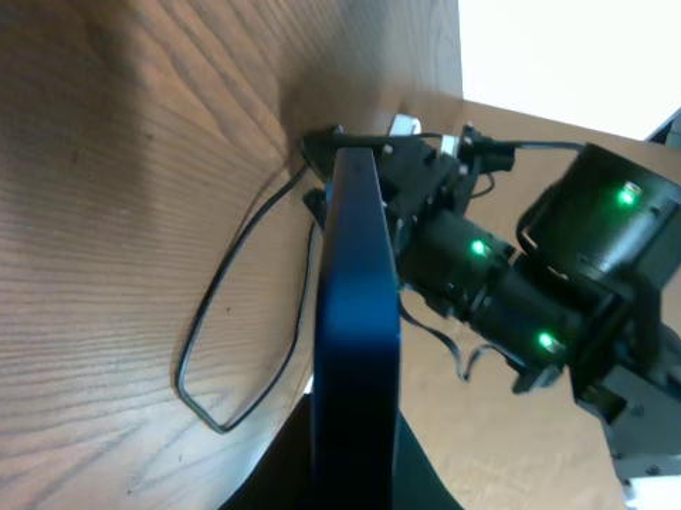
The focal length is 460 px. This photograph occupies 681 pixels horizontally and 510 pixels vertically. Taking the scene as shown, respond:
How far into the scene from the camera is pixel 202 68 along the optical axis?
0.224 m

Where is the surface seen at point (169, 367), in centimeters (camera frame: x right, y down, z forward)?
(-10.8, 7.1, 29.3)

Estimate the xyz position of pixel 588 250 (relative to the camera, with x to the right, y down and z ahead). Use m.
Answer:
(0.124, -0.003, 0.227)

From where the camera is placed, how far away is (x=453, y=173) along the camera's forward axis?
0.917 feet

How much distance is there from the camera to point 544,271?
0.830 feet

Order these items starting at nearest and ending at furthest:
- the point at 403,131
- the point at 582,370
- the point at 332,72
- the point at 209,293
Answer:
the point at 582,370 → the point at 209,293 → the point at 332,72 → the point at 403,131

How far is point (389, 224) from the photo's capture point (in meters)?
0.253

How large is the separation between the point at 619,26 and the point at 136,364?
67.6cm

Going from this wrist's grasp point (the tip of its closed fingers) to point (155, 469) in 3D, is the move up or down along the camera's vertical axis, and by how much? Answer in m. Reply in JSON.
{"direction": "down", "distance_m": 0.116}

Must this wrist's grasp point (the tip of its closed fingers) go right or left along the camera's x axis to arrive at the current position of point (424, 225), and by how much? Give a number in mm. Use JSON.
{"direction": "right", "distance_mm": 49}

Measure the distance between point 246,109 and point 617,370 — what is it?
24.3 cm

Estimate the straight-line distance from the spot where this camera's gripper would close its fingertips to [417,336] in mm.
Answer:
891

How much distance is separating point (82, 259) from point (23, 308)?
0.029m

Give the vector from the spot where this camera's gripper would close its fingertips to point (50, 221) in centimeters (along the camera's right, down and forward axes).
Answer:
(-11.2, -4.7, 8.3)

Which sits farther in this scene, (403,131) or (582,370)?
(403,131)

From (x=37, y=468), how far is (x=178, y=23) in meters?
0.214

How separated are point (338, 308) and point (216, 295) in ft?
0.883

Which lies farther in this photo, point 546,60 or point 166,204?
point 546,60

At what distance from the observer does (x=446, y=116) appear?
2.837 feet

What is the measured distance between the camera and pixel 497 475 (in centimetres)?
88.4

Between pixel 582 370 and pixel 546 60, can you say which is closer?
pixel 582 370

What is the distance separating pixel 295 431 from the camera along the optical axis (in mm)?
74

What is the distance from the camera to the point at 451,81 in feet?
2.631

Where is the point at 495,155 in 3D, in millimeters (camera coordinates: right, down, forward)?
(110, -71, 322)

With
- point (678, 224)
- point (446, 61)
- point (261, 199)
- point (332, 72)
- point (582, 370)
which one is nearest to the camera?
point (678, 224)

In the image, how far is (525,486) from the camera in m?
0.864

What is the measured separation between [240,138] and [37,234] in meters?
0.129
